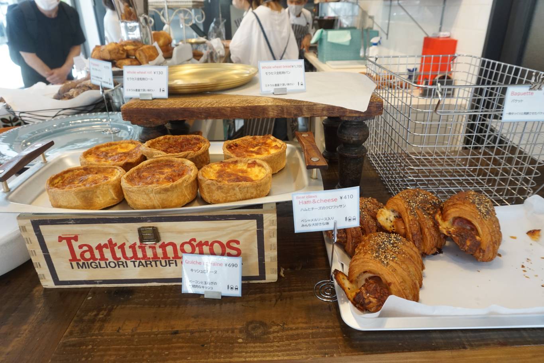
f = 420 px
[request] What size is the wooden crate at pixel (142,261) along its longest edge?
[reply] 332 mm
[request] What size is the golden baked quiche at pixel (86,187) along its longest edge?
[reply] 99 mm
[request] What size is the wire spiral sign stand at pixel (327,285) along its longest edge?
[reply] 112 mm
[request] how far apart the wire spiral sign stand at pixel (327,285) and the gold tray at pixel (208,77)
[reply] 415 mm
